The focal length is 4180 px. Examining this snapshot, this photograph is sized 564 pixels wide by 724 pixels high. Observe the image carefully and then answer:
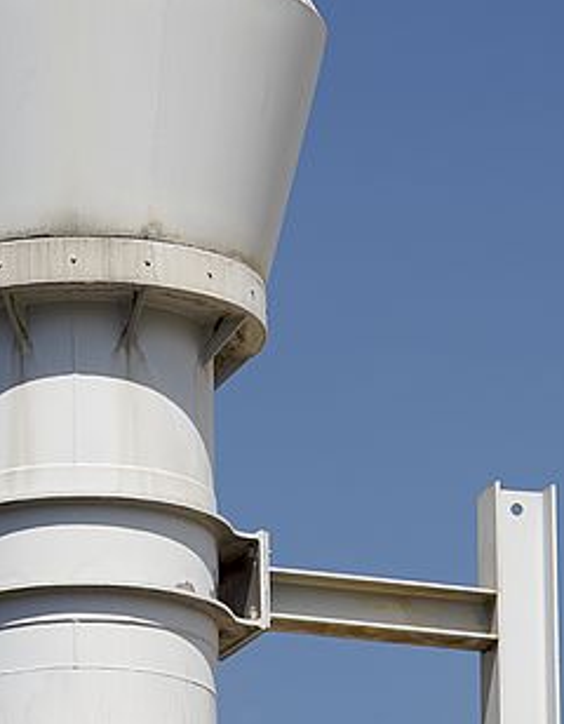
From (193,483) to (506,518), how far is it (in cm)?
315

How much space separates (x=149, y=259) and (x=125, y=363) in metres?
0.81

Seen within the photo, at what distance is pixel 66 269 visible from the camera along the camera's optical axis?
3127 centimetres

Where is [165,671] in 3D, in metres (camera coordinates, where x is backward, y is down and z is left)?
(-30.91, 2.29, 0.86)

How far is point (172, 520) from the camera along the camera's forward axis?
31366 mm

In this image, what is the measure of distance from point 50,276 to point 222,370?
207 cm

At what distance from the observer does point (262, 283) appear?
32364mm

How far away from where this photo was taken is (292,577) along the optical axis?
3264cm

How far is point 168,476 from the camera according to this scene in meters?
31.4

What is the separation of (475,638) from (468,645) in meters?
0.15

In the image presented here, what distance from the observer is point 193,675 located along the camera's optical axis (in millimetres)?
31175

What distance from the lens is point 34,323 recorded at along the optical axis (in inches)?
1244

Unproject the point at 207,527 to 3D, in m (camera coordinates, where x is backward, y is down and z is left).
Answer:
(-31.72, 1.26, 0.56)

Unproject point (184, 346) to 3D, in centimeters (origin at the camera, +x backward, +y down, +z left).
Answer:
(-3201, -12, 75)

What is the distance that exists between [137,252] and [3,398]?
58.9 inches

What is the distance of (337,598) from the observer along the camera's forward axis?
32850 millimetres

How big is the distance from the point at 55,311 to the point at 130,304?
1.87 ft

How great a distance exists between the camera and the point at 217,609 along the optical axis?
1242 inches
